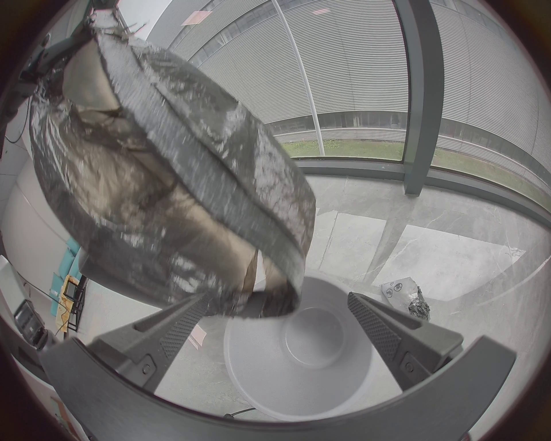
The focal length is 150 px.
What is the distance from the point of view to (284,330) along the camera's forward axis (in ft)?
1.19
